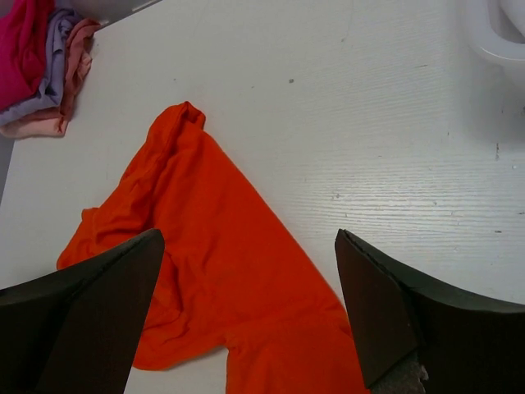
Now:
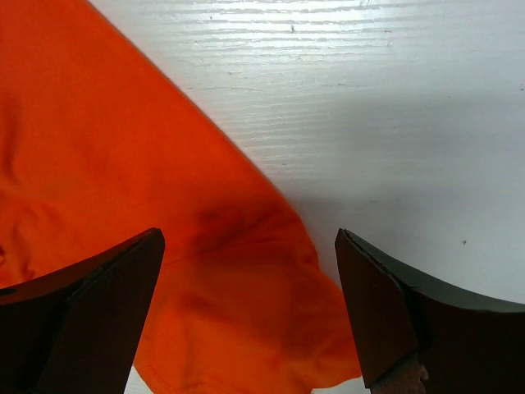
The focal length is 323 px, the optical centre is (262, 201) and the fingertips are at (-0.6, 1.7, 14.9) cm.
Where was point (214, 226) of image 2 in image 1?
[294, 305]
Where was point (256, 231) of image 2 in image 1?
[317, 310]
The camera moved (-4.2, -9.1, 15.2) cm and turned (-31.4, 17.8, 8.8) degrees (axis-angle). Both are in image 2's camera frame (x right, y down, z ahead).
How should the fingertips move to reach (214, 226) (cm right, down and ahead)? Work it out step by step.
Match in image 1: (294, 305)
Lens distortion: small
Without the rotation = (294, 305) rotated by (31.4, -17.8, -8.8) degrees = (192, 124)
Disparity in y = 124 − 226 = -102 px
Pixels from centre = 124 − 201 = -77 px
Depth = (focal length × move down − pixels from centre × move ahead) ÷ disparity = (323 × (-9.1) − (-77) × 15.2) ÷ (-102) = (-2939.3 − (-1170.4)) ÷ (-102) = -1768.9 ÷ (-102) = 17.3 cm
Right of the camera = (x − centre x) × depth ÷ focal length = (214 − 262) × 17.3 ÷ 323 = -2.6 cm
Down from the camera = (y − centre y) × depth ÷ focal length = (226 − 201) × 17.3 ÷ 323 = 1.3 cm
Offset = (right, down, depth) − fingertips = (-2.6, 1.3, 17.3) − (-0.6, 1.7, 14.9) = (-2.0, -0.4, 2.4) cm
Between the fingers? no
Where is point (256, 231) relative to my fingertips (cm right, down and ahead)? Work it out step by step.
Match in image 1: (317, 310)
Lens distortion: small
Without the rotation = (317, 310) rotated by (31.4, -17.8, -8.8) degrees = (215, 125)
Disparity in y = 125 − 231 = -106 px
Pixels from centre = 125 − 201 = -76 px
Depth = (focal length × move down − pixels from centre × move ahead) ÷ disparity = (323 × (-9.1) − (-76) × 15.2) ÷ (-106) = (-2939.3 − (-1155.2)) ÷ (-106) = -1784.1 ÷ (-106) = 16.8 cm
Right of the camera = (x − centre x) × depth ÷ focal length = (256 − 262) × 16.8 ÷ 323 = -0.3 cm
Down from the camera = (y − centre y) × depth ÷ focal length = (231 − 201) × 16.8 ÷ 323 = 1.6 cm
Offset = (right, down, depth) − fingertips = (-0.3, 1.6, 16.8) − (-0.6, 1.7, 14.9) = (0.3, -0.1, 1.9) cm
Between the fingers? maybe
